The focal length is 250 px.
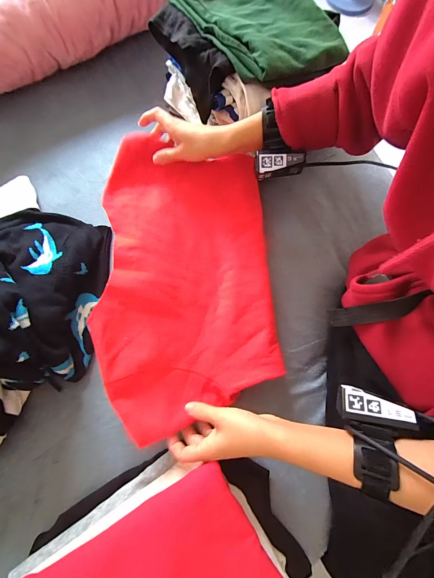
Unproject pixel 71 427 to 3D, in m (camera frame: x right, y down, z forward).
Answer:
(-0.213, 0.203, 0.372)

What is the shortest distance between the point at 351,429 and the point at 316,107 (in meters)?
0.369

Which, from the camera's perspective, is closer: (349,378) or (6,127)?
(349,378)

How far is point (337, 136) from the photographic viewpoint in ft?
1.088

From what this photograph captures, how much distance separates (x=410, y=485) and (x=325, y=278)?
292 millimetres

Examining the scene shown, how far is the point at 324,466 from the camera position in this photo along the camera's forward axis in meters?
0.245

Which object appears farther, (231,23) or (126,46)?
(126,46)

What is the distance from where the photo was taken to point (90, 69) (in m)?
0.518

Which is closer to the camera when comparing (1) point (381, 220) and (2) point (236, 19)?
(2) point (236, 19)

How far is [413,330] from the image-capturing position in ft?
0.971

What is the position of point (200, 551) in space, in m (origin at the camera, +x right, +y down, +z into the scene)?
(-0.017, 0.265, 0.257)

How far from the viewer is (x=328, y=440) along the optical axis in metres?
0.256

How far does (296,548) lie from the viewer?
13.03 inches

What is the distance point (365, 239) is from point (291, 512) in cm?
44.1

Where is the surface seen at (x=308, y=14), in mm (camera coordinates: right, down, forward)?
(132, -397, 368)

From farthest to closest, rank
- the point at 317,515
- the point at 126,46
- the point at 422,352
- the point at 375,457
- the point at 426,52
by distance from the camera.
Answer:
the point at 126,46
the point at 317,515
the point at 422,352
the point at 375,457
the point at 426,52

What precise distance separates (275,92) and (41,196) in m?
0.415

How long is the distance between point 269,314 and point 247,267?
0.079 m

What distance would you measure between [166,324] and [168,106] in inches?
17.13

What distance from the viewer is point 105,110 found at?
0.509m

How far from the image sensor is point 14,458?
0.359m

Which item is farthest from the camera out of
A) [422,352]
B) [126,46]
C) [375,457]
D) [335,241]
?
[126,46]

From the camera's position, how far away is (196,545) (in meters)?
0.258
